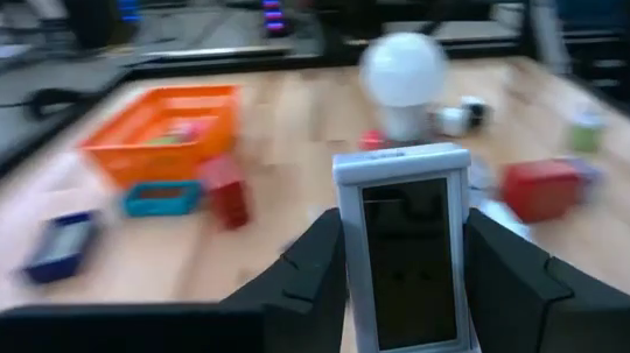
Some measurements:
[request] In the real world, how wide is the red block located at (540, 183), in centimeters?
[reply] roughly 6.3 cm
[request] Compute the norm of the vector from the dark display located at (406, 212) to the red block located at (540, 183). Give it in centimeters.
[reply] About 24.1 cm, straight-line.
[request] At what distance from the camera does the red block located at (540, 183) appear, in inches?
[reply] 11.7 in, roughly.
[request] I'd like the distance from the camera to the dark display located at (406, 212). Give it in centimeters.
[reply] 9.0 cm, roughly.
